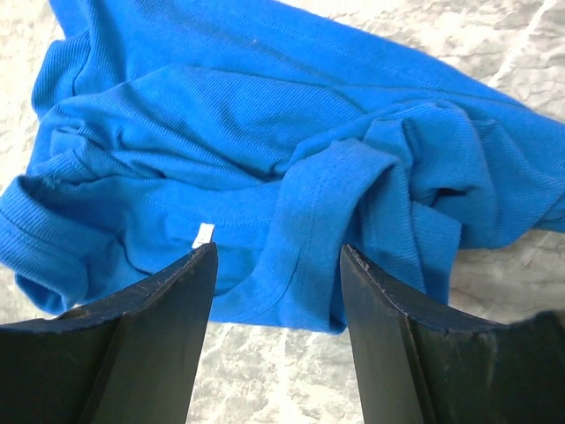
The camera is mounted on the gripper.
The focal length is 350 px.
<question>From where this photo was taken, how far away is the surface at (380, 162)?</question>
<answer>151 millimetres.</answer>
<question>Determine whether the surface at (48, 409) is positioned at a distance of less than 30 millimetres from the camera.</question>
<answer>No.</answer>
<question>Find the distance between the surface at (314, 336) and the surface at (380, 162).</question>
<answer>137 millimetres.</answer>
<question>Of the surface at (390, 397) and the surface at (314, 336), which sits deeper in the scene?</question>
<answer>The surface at (314, 336).</answer>
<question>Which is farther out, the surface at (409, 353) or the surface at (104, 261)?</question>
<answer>The surface at (104, 261).</answer>
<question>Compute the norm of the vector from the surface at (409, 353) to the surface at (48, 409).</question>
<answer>60 millimetres.</answer>
